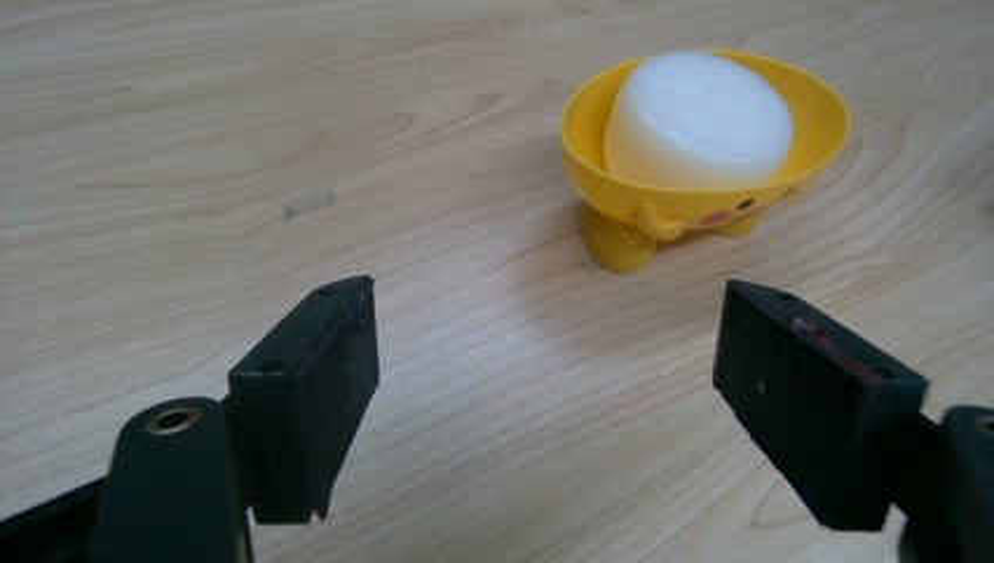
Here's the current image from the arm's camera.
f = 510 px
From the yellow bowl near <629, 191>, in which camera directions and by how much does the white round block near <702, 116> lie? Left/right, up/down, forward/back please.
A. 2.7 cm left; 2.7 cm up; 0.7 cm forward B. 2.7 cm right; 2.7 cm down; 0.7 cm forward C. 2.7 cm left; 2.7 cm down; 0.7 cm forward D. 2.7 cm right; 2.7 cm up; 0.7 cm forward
D. 2.7 cm right; 2.7 cm up; 0.7 cm forward
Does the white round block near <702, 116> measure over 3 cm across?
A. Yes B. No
A. Yes
